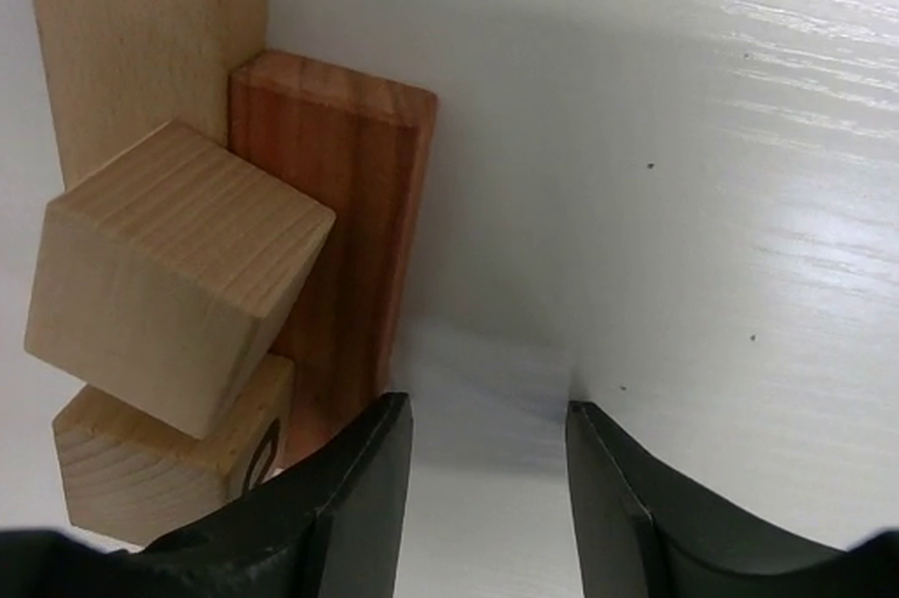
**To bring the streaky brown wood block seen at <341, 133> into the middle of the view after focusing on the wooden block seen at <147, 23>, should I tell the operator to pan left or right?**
Right.

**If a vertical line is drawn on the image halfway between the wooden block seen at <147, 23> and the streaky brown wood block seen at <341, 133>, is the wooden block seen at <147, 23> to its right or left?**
Left.

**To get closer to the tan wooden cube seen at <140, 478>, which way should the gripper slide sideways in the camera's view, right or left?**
Left.

